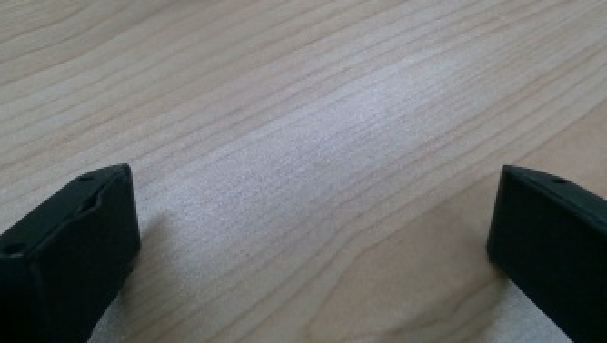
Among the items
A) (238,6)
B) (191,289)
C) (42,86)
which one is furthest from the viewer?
(238,6)

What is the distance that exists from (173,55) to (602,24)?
0.481 ft

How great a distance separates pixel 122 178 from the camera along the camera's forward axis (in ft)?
0.258

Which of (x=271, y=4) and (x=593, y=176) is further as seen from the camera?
(x=271, y=4)

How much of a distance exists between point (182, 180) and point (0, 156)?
0.053 m

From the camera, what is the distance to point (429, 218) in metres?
0.106

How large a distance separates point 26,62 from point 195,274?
0.090 metres

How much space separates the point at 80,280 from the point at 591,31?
169 millimetres

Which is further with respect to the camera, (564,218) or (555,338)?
(555,338)

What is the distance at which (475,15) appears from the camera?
5.52 inches

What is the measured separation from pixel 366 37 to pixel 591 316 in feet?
0.317

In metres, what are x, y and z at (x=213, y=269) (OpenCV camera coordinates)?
(-0.022, 0.024, 0.096)

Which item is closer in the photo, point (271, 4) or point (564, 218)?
point (564, 218)

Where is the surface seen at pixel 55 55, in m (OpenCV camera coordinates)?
(-0.081, -0.038, 0.120)

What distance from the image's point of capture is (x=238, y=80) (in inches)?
4.75

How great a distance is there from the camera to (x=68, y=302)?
6.2cm

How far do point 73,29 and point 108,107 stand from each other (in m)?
0.037

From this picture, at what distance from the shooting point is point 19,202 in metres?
0.099

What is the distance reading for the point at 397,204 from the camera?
0.107 metres

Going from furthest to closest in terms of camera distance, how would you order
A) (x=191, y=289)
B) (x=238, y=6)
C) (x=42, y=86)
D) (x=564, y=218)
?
(x=238, y=6), (x=42, y=86), (x=191, y=289), (x=564, y=218)

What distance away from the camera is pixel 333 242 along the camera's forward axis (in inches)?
3.98

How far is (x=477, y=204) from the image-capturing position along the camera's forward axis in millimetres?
109

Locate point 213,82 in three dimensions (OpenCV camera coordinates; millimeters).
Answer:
(-28, -28, 120)
